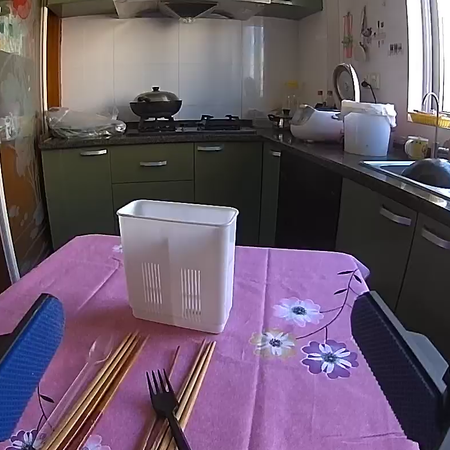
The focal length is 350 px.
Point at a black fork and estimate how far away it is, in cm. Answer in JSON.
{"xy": [178, 436], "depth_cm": 27.4}
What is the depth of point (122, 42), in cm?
222.2
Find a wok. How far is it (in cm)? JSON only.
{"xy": [156, 104], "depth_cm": 201.7}
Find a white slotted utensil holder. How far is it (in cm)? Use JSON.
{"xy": [179, 273], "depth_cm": 42.5}
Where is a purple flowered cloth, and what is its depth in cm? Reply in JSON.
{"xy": [298, 442], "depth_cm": 27.0}
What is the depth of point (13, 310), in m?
0.47
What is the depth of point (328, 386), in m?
0.34
